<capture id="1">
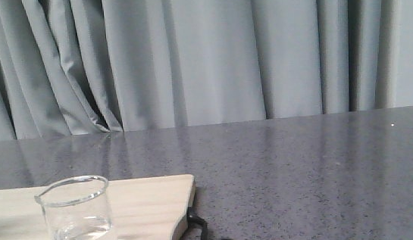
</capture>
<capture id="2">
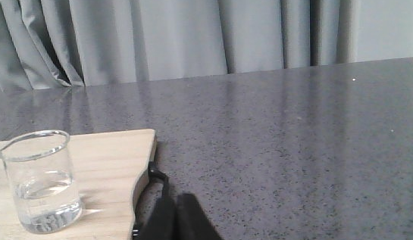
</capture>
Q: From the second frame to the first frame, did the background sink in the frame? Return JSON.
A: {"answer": "yes"}
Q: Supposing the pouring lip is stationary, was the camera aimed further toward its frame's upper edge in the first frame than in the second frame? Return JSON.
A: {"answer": "yes"}
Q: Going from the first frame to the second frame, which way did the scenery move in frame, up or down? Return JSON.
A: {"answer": "up"}
